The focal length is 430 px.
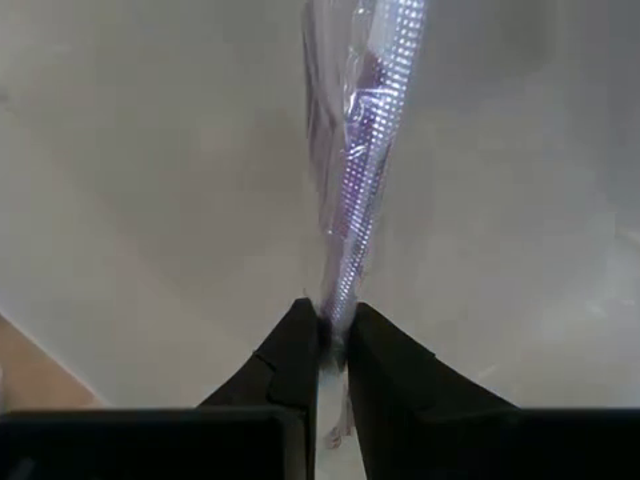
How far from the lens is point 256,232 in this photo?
0.13 meters

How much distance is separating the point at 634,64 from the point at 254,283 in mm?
122

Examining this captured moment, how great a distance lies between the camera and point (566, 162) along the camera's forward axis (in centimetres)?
13.0

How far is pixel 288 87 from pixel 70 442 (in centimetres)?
9.9

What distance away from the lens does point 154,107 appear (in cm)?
11.1

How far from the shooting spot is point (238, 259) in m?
0.13

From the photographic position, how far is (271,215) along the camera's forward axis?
12.5 centimetres

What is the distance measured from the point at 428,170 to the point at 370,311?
49 mm

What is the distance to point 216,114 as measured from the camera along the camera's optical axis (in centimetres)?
11.4

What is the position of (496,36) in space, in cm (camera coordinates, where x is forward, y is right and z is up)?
(11.6, 4.6, 5.3)

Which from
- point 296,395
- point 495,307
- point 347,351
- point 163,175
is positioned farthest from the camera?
point 495,307

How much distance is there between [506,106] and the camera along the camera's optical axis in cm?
12.3

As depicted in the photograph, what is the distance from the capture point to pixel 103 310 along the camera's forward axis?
13.4 centimetres

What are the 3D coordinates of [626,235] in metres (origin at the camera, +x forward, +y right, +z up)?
(0.141, 0.096, 0.001)

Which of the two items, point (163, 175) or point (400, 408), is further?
point (163, 175)

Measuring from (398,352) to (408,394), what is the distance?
0.047ft

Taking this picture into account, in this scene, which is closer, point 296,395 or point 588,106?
point 296,395
